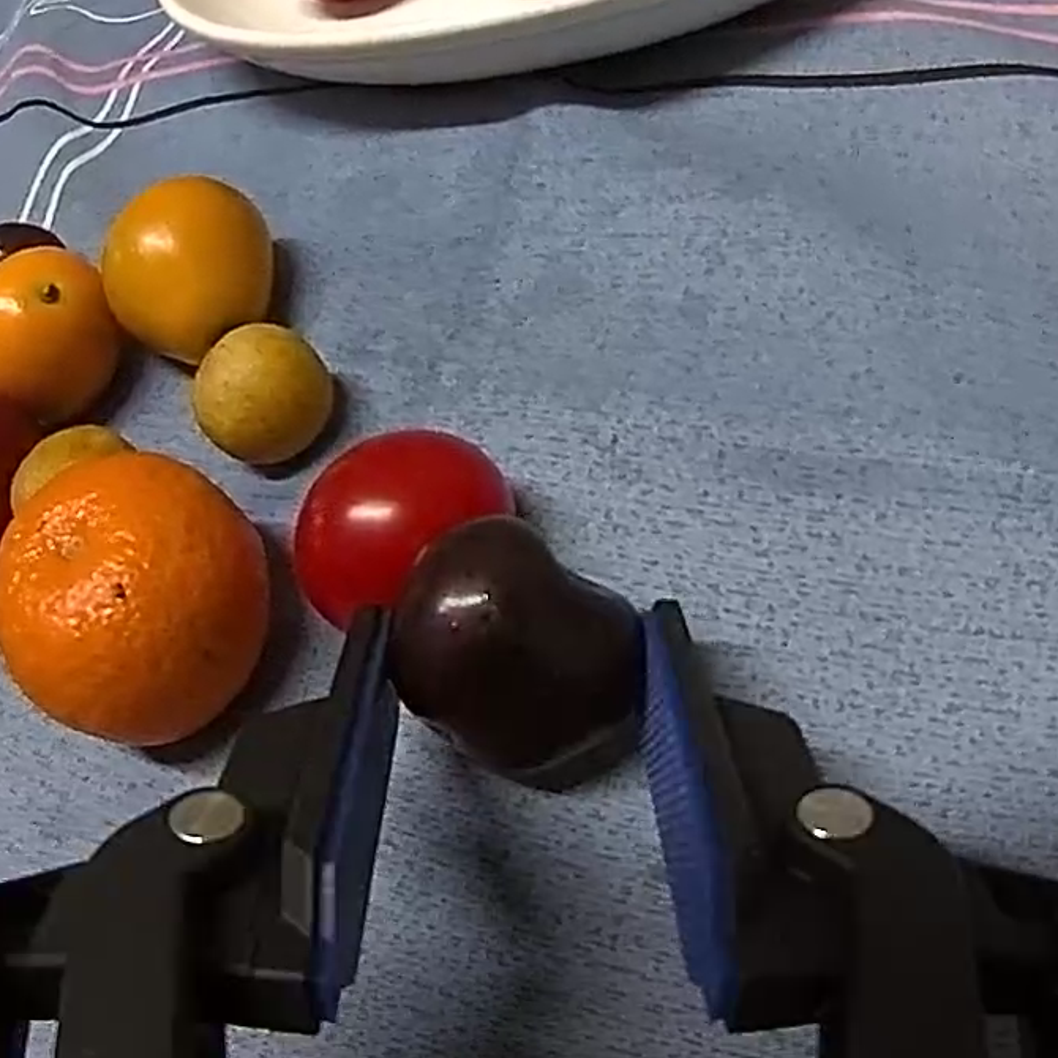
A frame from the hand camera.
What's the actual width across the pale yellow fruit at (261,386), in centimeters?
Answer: Approximately 2.4 cm.
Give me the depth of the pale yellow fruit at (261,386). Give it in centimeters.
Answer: I'd estimate 16.2 cm.
